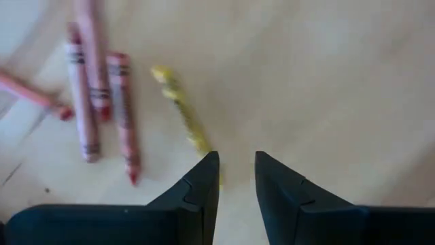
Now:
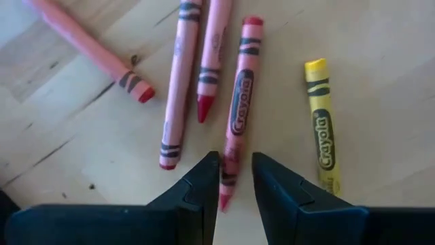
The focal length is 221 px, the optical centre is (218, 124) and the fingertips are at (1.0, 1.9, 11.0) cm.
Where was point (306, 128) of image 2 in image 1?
[172, 114]
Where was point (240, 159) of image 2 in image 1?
[137, 145]
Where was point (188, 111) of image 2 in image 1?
[95, 120]
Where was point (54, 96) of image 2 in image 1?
[8, 130]
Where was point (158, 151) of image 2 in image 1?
[81, 151]
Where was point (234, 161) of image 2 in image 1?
[129, 147]
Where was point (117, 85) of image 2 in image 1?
[47, 113]
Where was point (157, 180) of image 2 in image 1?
[87, 173]
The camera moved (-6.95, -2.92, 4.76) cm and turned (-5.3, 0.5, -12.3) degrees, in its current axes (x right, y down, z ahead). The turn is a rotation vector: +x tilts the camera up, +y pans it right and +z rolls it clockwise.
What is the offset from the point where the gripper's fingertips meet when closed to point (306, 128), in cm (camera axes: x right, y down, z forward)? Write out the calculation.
In image 1: (172, 114)
Lens distortion: small
Without the rotation = (172, 114) rotated by (5.3, -0.5, 12.3) degrees = (175, 84)
Disparity in x = 175 - 306 = -131 px
Pixels from centre = 175 - 218 = -43 px
Depth = (focal length × move right - pixels from centre × move ahead) / disparity = (221 × (-6.95) - (-43) × 4.76) / (-131) = (-1535.95 - (-204.68)) / (-131) = -1331.27 / (-131) = 10.2 cm
Right of the camera = (x - centre x) × depth / focal length = (306 - 218) × 10.2 / 221 = 4.1 cm
Down from the camera = (y - centre y) × depth / focal length = (128 - 124) × 10.2 / 221 = 0.2 cm
From the fingertips = (right, down, depth) - fingertips = (4.1, 0.2, 10.2) - (1.0, 1.9, 11.0) = (3.1, -1.7, -0.8) cm
Would the fingertips close on that exact spot? no
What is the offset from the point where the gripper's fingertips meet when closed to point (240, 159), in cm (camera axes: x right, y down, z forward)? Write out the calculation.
In image 1: (137, 145)
Lens distortion: small
Without the rotation = (137, 145) rotated by (5.3, -0.5, 12.3) degrees = (134, 107)
Disparity in x = 134 - 240 = -106 px
Pixels from centre = 134 - 218 = -84 px
Depth = (focal length × move right - pixels from centre × move ahead) / disparity = (221 × (-6.95) - (-84) × 4.76) / (-106) = (-1535.95 - (-399.84)) / (-106) = -1136.11 / (-106) = 10.7 cm
Right of the camera = (x - centre x) × depth / focal length = (240 - 218) × 10.7 / 221 = 1.1 cm
Down from the camera = (y - centre y) × depth / focal length = (159 - 124) × 10.7 / 221 = 1.7 cm
From the fingertips = (right, down, depth) - fingertips = (1.1, 1.7, 10.7) - (1.0, 1.9, 11.0) = (0.1, -0.2, -0.3) cm
Would the fingertips close on that exact spot? yes
